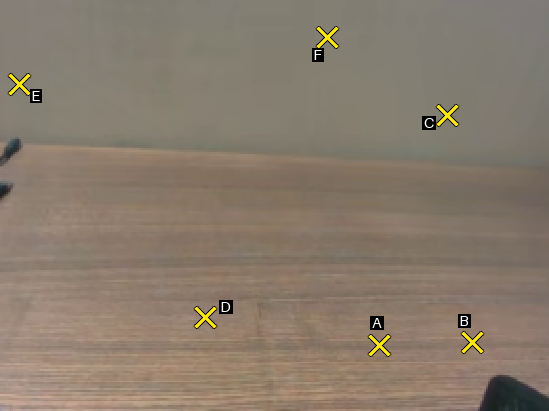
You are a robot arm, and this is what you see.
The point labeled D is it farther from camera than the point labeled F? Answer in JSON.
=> {"value": false}
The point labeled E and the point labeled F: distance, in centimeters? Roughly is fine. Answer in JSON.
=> {"value_cm": 35}
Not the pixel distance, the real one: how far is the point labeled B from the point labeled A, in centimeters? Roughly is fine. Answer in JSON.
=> {"value_cm": 7}
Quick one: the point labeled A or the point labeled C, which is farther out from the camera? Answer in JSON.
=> {"value": "point labeled C"}
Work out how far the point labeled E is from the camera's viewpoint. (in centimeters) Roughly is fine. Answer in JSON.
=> {"value_cm": 55}
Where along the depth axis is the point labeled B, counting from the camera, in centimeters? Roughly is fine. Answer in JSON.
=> {"value_cm": 38}
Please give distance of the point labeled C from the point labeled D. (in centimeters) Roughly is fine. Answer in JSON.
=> {"value_cm": 44}
